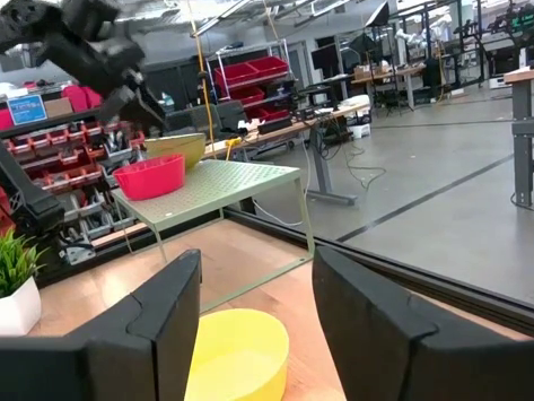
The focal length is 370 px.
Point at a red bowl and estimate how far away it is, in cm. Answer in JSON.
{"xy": [150, 179], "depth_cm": 54.8}
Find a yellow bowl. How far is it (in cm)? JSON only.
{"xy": [185, 145], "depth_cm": 66.4}
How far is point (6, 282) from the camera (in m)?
0.51
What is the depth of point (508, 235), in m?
1.85
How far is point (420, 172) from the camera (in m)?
2.97
